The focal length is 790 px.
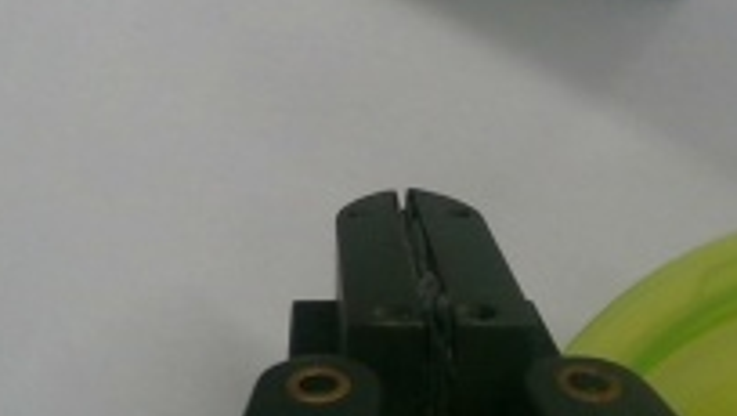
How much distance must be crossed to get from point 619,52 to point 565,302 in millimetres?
65

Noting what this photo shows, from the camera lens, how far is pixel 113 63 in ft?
0.606

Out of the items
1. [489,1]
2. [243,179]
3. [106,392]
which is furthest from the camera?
[489,1]

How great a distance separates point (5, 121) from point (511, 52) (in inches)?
4.68

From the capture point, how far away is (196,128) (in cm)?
17.8

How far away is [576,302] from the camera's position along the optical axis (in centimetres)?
16.2

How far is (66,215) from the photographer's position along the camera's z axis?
167 mm

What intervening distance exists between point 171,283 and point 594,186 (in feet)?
0.305

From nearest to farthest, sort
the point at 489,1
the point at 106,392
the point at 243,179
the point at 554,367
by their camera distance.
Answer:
the point at 554,367
the point at 106,392
the point at 243,179
the point at 489,1

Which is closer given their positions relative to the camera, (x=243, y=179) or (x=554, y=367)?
(x=554, y=367)

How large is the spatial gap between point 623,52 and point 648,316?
0.221 ft

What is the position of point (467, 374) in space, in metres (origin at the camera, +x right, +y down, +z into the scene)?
(0.010, 0.017, 0.078)

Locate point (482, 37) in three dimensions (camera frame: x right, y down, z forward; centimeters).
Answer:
(2.7, -4.1, 19.0)

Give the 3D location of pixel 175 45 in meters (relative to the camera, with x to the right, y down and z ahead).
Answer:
(-0.047, -0.039, 0.187)

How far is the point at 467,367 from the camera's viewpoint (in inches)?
3.09

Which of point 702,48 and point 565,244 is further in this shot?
point 702,48

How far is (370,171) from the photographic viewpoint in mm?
174

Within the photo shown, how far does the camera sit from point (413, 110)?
181 mm

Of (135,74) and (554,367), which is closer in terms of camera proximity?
(554,367)

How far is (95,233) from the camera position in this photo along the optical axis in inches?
6.53

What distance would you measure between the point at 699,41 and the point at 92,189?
0.146 metres

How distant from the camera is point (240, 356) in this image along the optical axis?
0.510 feet

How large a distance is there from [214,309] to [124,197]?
0.033 metres
